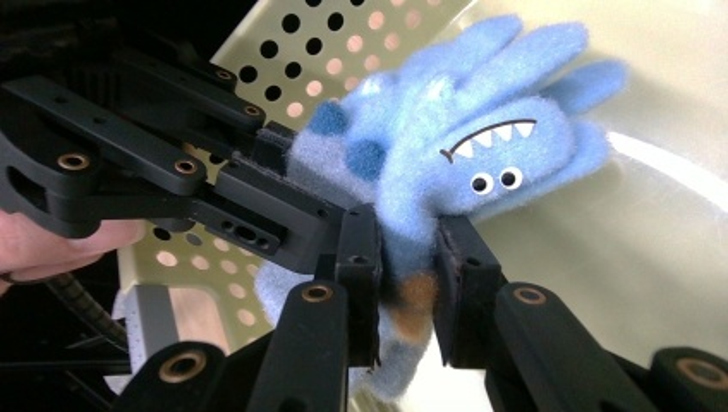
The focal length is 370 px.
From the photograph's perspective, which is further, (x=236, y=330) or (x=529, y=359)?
(x=236, y=330)

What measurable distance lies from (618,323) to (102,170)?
0.16m

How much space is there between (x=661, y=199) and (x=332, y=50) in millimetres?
152

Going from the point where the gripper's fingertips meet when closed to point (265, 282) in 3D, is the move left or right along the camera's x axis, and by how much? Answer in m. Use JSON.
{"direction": "left", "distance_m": 0.040}

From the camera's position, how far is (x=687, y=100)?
13.6 centimetres

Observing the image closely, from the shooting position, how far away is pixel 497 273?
0.07 m

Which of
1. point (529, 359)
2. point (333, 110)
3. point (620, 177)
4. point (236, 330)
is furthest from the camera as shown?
point (236, 330)

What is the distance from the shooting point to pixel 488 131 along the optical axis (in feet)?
0.28

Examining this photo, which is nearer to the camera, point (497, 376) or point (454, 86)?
point (497, 376)

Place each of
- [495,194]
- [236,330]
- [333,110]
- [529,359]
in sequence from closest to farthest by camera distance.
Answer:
[529,359]
[495,194]
[333,110]
[236,330]

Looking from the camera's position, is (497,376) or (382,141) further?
(382,141)

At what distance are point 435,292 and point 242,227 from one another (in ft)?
0.18

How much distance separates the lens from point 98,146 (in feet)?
0.29

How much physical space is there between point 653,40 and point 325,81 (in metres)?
0.14

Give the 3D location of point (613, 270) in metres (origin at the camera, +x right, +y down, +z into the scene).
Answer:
(0.091, 0.023, 0.133)

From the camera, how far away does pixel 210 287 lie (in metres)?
0.17

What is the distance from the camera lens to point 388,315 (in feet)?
0.29

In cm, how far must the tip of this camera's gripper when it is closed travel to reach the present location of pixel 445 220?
2.6

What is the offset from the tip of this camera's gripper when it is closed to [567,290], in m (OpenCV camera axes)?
(0.068, 0.023, 0.028)

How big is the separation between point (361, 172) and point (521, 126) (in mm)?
52

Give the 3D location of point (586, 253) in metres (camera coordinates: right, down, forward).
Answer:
(0.085, 0.017, 0.140)

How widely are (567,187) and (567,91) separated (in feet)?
0.23

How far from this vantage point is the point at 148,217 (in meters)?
0.09

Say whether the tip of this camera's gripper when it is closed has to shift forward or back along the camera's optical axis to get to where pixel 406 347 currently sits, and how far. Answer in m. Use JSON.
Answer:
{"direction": "back", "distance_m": 0.024}

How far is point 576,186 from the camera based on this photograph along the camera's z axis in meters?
0.15

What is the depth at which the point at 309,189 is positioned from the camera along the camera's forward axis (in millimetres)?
123

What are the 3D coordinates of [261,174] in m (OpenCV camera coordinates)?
(-0.028, -0.009, 0.102)
